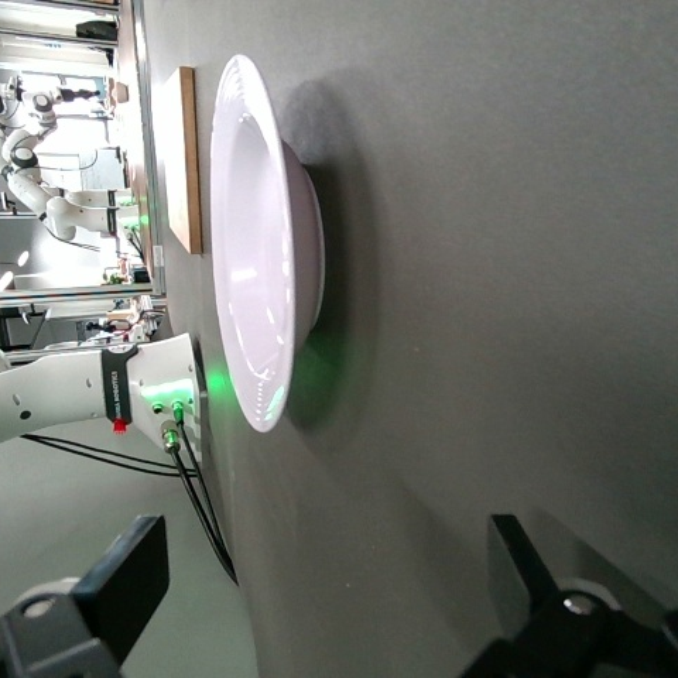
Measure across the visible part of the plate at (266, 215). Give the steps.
True size ≈ 17.2 cm
Edge pixels: (258, 73), (276, 422)
Size in pixels = √((276 - 258)² + (422 - 73)²) = 349 px
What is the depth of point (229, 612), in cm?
70.2
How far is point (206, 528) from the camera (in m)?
0.799
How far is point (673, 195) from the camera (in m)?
0.111
